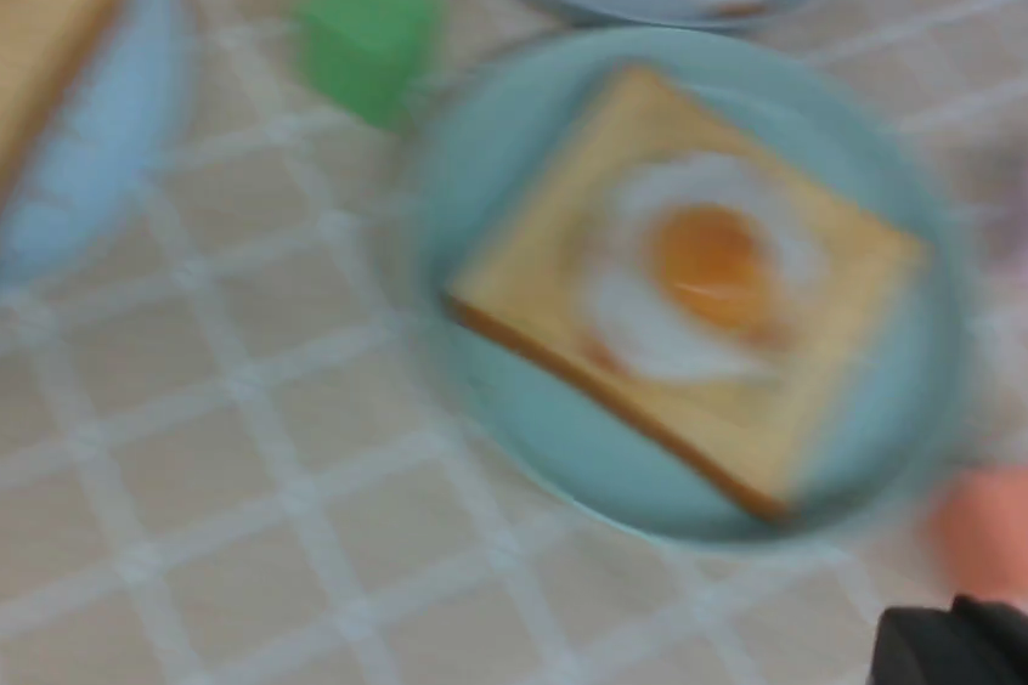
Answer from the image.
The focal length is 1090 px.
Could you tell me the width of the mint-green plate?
roughly 18.7 centimeters
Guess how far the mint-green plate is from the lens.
roughly 37.4 centimeters
